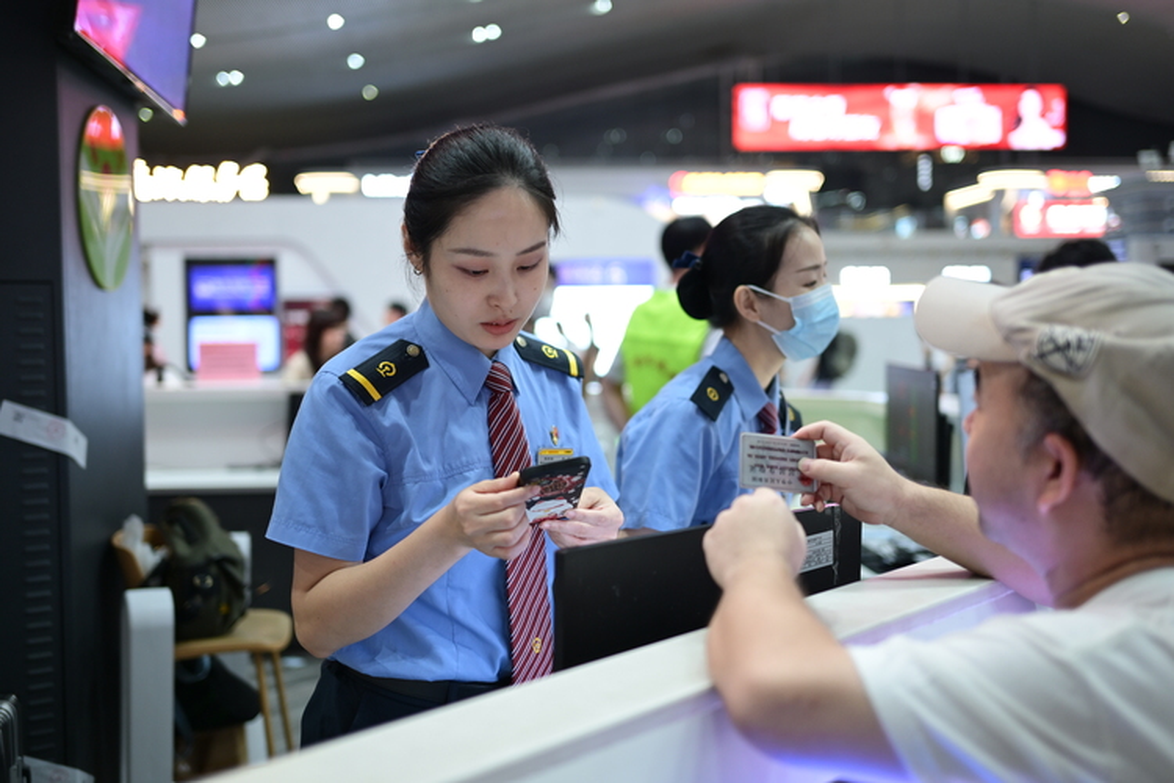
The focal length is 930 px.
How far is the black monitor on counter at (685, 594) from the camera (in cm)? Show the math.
Opposite edges: (553, 614), (862, 525)
Actual size ≈ 37.5 cm
Size in the image = √((862 - 553)² + (614 - 525)²) = 322 px
Distance from the camera = focal length × actual size / size in the image = 930 × 37.5 / 322 = 108.3 cm
